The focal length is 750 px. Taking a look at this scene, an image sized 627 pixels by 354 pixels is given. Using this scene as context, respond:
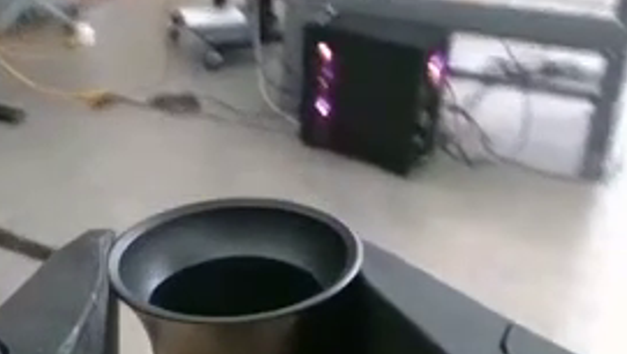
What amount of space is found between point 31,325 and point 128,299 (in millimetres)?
19

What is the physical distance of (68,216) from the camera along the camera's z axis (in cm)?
233.0

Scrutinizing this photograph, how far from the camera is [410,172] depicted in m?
2.739

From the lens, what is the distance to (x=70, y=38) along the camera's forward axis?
12.367ft

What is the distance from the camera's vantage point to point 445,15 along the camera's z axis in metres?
2.674

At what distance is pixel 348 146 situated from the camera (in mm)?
2812

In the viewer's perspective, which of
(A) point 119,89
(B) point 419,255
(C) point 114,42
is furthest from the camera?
(C) point 114,42

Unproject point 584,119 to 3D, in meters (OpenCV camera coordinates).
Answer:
(1.020, -0.232, 3.161)

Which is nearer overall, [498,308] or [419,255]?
[498,308]

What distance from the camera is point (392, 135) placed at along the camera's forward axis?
2696 mm

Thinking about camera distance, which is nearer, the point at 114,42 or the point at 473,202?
the point at 473,202

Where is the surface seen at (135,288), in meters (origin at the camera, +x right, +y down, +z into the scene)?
(-0.023, 0.014, 0.094)

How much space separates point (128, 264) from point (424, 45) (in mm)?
2480

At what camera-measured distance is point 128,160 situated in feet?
8.806

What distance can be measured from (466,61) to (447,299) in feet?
9.449

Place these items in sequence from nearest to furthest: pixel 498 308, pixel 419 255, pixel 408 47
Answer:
1. pixel 498 308
2. pixel 419 255
3. pixel 408 47

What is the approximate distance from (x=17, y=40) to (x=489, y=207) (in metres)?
2.505

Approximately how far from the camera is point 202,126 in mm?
2977

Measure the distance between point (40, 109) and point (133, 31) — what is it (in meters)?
1.040

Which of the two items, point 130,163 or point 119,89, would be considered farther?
point 119,89

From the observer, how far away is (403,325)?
81mm

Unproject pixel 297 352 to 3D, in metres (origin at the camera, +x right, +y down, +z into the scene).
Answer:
(-0.002, 0.020, 0.091)

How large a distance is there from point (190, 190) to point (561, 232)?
1.159 m
